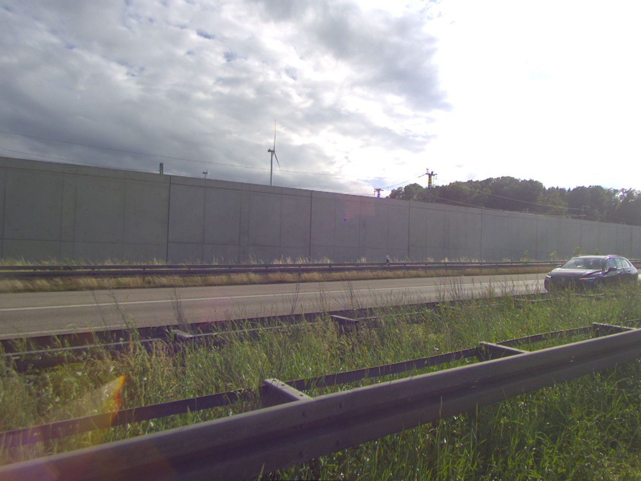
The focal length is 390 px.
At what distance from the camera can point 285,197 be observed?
90.6 ft

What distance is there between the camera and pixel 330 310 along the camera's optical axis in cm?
970

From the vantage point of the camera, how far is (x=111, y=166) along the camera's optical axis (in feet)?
70.7

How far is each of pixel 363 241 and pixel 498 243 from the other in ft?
59.8

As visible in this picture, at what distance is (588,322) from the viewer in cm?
465

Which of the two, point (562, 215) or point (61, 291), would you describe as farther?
point (562, 215)

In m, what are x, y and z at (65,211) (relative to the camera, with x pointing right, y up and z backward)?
(-13.43, 1.48, -20.30)

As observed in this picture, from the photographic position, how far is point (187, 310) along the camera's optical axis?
9419 mm

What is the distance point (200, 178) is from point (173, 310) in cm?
1635

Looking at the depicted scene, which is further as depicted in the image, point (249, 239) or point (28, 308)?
point (249, 239)

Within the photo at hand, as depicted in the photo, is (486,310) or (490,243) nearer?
(486,310)

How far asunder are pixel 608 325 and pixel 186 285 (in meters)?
14.7

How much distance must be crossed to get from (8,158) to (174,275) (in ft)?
34.6

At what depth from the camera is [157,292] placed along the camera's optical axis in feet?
43.6

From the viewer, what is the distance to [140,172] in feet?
73.3

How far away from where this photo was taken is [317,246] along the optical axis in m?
29.1

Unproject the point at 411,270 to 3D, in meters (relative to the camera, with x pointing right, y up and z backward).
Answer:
(5.94, -1.91, -26.13)

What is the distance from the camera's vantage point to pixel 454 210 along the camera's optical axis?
37796mm

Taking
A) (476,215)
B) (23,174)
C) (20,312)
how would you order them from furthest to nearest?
(476,215)
(23,174)
(20,312)

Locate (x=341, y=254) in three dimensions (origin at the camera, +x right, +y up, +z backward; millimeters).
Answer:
(1583, -1010, -30384)

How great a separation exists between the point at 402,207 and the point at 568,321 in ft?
95.8

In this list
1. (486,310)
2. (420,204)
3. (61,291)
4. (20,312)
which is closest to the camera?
(486,310)

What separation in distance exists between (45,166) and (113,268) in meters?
8.11
